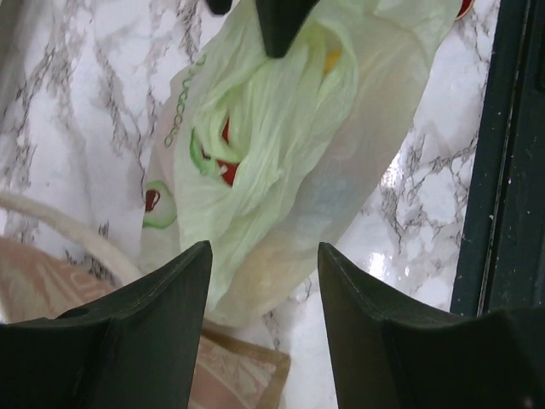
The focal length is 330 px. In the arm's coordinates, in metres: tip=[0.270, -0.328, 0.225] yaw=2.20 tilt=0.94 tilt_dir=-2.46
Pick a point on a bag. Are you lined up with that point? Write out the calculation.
Bag: pixel (273, 149)
Going straight down, the gripper lands at: (276, 242)
Error right in the picture ≈ 0.005 m
Error up in the picture ≈ 0.052 m
Picture right, in the arm's axes = (cos(yaw), sin(yaw)) = (cos(2.20), sin(2.20)) = (-0.589, 0.808)
Picture up, in the arm's axes = (-sin(yaw), cos(yaw)) = (-0.808, -0.589)
Move = error right × picture right + error up × picture up = 0.005 × (-0.589, 0.808) + 0.052 × (-0.808, -0.589) = (-0.045, -0.027) m
Target = tip + move = (0.270, -0.328) + (-0.045, -0.027) = (0.225, -0.355) m
Distance to move = √((-0.045)² + (-0.027)²) = 0.052 m
Lined up (within 0.02 m)? 0.052 ≥ 0.02, so no
